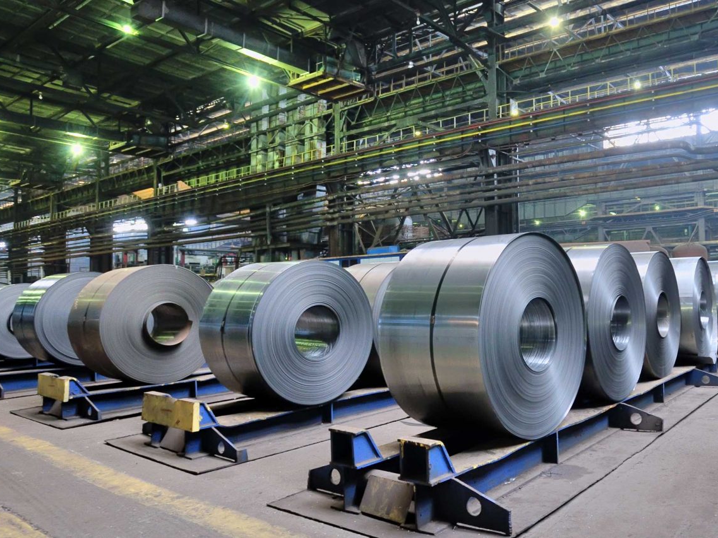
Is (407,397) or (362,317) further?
(362,317)

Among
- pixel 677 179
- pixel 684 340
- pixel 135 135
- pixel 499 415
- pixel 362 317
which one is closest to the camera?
pixel 499 415

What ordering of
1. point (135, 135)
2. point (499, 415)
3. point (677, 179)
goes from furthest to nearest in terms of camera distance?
1. point (135, 135)
2. point (677, 179)
3. point (499, 415)

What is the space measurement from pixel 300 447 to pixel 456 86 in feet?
49.7

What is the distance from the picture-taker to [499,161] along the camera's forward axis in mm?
15335

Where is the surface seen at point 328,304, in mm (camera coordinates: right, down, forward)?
(-300, 349, 5643)

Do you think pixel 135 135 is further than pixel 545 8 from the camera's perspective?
Yes

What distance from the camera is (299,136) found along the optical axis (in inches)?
773

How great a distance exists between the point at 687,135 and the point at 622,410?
25.8 m

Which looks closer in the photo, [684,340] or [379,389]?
[379,389]

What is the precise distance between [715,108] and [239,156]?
15.7m

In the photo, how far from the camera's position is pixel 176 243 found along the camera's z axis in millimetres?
21589

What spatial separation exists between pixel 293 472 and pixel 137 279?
351 cm

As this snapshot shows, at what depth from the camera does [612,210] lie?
1177 inches

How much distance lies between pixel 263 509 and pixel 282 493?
279 mm

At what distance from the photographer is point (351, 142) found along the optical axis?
2026 centimetres

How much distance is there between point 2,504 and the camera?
3.54m

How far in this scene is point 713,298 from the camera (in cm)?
840

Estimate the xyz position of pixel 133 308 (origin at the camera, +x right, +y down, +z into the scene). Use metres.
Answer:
(-2.58, 0.45, 6.50)

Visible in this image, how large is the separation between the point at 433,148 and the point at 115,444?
459 inches

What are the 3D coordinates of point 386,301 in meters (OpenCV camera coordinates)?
(0.19, 0.22, 3.95)

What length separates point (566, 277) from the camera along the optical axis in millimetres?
4438

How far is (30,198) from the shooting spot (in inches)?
1263
